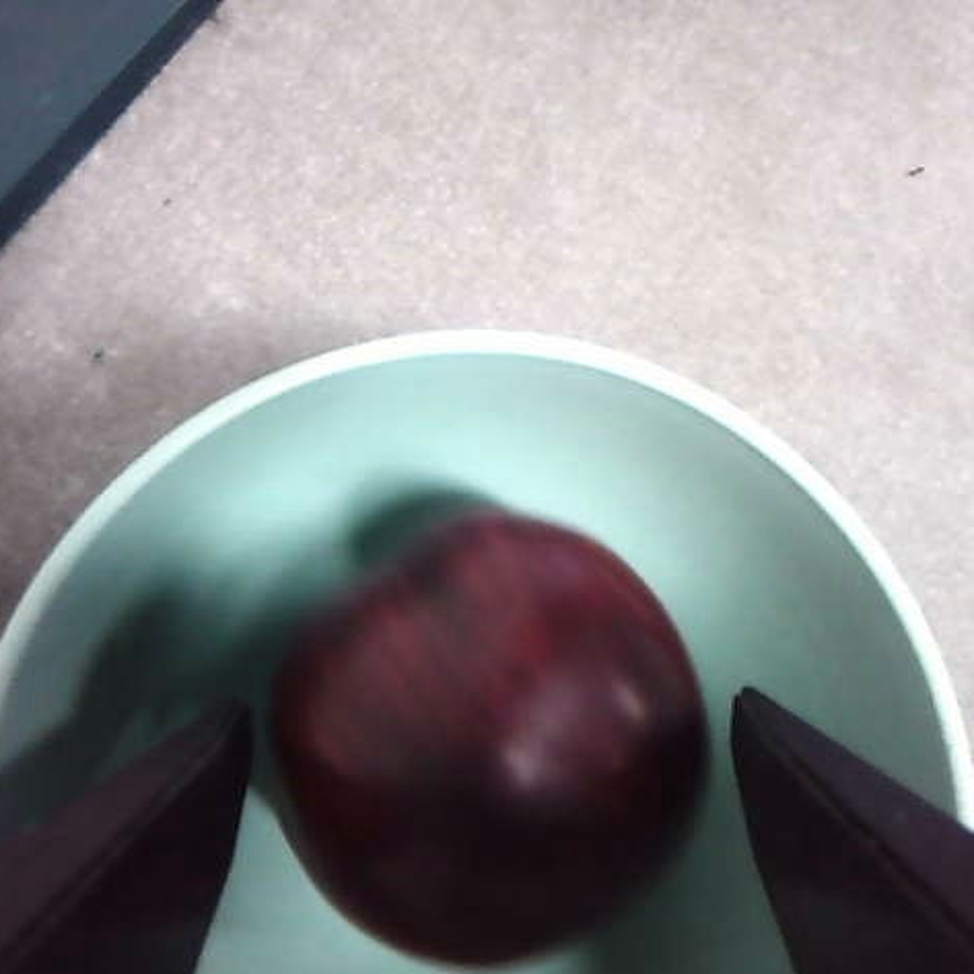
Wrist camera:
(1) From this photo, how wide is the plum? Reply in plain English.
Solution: In reality, the plum is 0.05 m wide.
